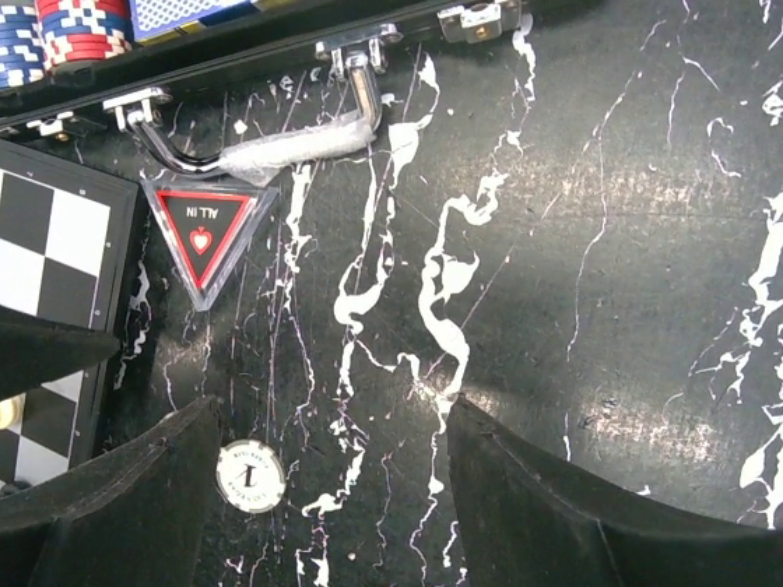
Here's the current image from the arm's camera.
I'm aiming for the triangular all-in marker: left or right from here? left
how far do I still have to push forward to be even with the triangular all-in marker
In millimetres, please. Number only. 132
